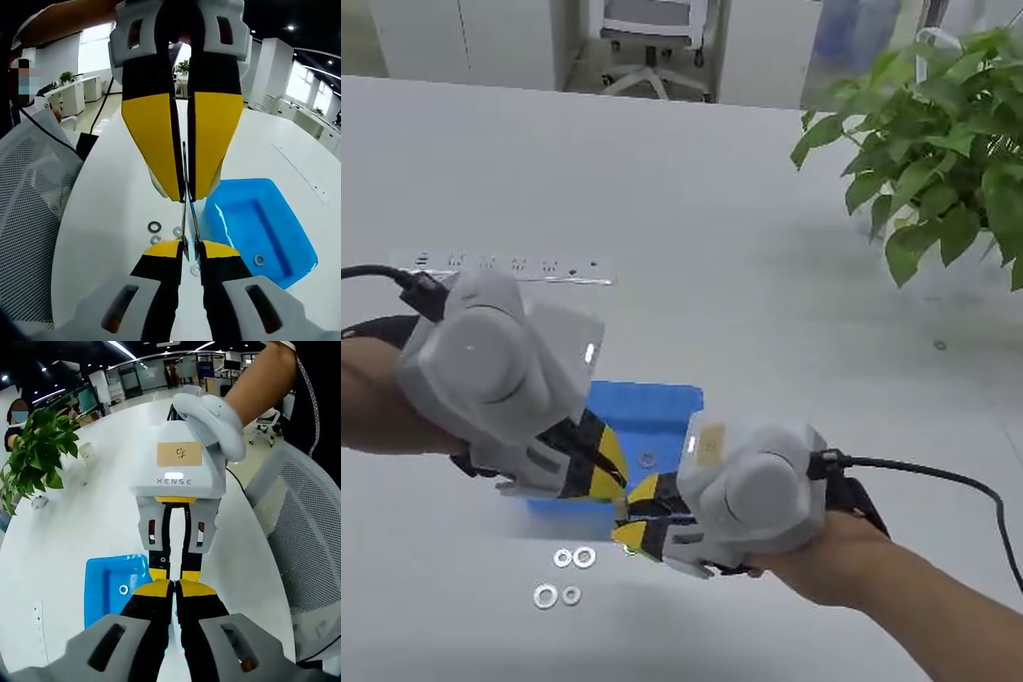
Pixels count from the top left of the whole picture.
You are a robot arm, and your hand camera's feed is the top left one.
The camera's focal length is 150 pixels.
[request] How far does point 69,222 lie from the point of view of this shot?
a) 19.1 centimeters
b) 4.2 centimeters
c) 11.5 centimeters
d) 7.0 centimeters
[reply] a) 19.1 centimeters
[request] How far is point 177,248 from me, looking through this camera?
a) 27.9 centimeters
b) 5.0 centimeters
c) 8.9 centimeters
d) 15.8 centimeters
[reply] c) 8.9 centimeters
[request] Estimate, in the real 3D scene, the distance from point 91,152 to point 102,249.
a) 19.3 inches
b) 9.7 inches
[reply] b) 9.7 inches
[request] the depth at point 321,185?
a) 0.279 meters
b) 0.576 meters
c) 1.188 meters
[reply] a) 0.279 meters
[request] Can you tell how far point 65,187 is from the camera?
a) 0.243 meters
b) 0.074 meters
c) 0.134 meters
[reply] a) 0.243 meters
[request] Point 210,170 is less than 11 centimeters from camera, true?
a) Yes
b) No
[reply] a) Yes
